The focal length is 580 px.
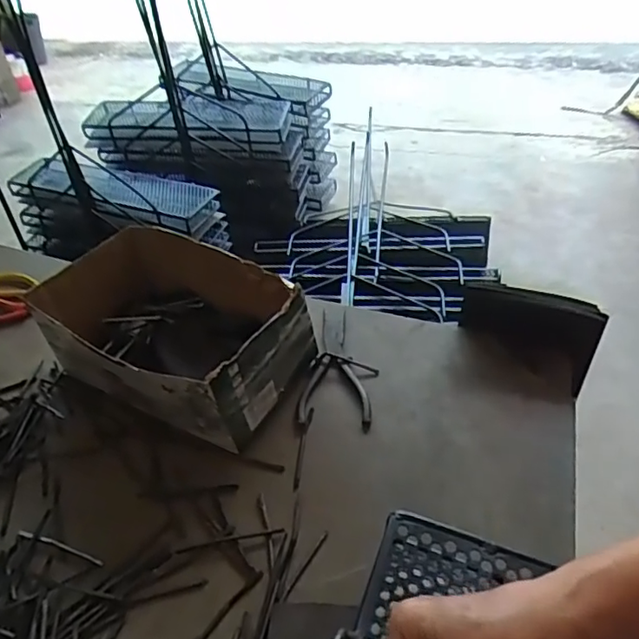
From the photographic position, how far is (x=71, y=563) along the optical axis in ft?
1.73

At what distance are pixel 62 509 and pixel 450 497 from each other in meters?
0.38

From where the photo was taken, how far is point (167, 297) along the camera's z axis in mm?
769

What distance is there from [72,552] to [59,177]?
1.49m

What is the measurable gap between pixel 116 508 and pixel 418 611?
1.177ft

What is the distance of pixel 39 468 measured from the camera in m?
0.61

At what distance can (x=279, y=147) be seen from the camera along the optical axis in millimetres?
1780

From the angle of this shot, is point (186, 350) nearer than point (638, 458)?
Yes

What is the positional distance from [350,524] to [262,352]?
0.19 m

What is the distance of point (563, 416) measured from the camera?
0.59 m

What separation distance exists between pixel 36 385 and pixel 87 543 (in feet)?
0.83

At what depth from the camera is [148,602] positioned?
1.627 feet

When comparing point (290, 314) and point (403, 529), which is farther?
point (290, 314)

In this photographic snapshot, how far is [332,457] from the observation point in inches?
23.06

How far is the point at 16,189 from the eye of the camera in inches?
68.35

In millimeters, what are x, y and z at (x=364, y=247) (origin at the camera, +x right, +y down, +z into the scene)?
(125, -202, 1618)

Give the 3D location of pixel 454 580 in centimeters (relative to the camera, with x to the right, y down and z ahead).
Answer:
(9.5, 18.4, 40.9)

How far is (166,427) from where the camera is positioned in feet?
2.10

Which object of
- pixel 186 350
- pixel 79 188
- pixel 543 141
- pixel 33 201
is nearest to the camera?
pixel 186 350

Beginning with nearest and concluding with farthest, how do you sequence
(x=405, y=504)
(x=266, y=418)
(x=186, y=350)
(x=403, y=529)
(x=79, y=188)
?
(x=403, y=529) → (x=405, y=504) → (x=266, y=418) → (x=186, y=350) → (x=79, y=188)

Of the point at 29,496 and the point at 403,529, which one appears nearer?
the point at 403,529

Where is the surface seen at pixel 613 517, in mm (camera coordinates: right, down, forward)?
(559, 376, 1101)

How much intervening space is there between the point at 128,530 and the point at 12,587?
10.4 centimetres
